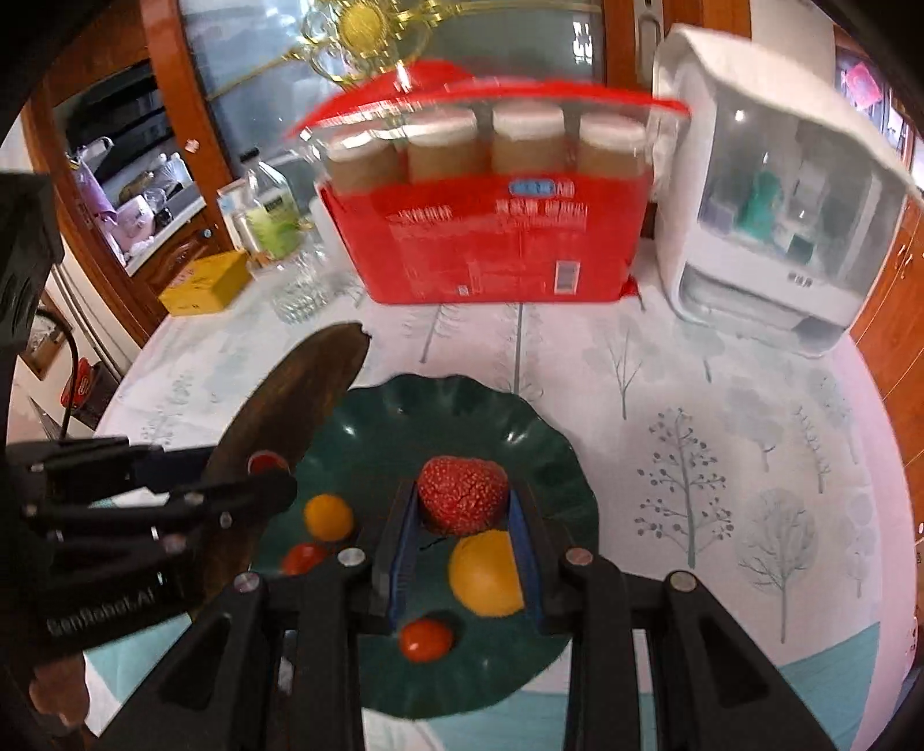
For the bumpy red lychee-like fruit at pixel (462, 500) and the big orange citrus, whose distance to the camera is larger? That would be the big orange citrus.
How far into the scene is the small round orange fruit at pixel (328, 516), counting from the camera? About 20.9 centimeters from the camera.
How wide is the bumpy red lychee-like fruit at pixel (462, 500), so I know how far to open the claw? Roughly 2.9 centimeters.
